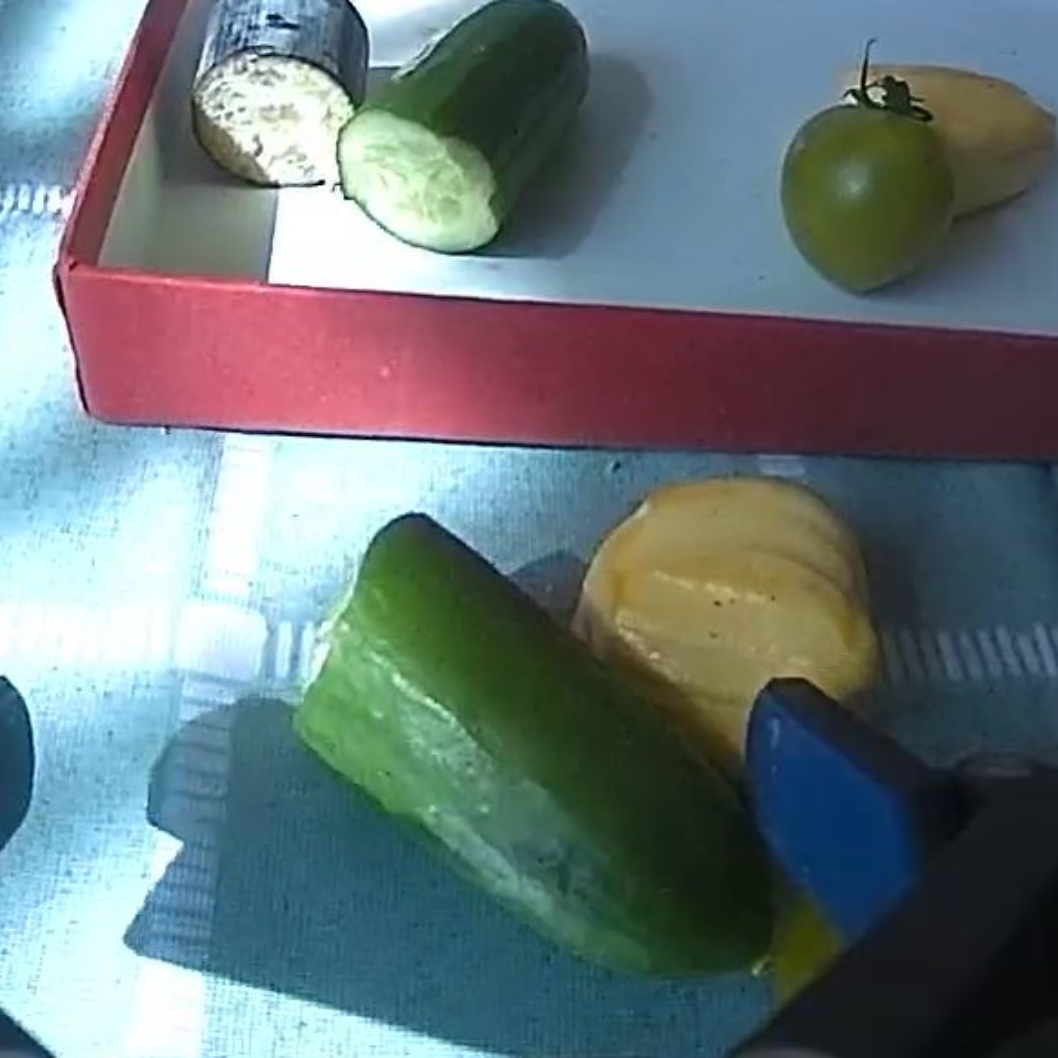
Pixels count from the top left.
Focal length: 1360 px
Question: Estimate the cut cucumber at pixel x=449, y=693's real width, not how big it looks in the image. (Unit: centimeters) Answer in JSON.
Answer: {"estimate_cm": 3.0}

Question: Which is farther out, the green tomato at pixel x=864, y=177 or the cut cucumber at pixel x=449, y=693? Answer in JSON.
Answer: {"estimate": "green tomato"}

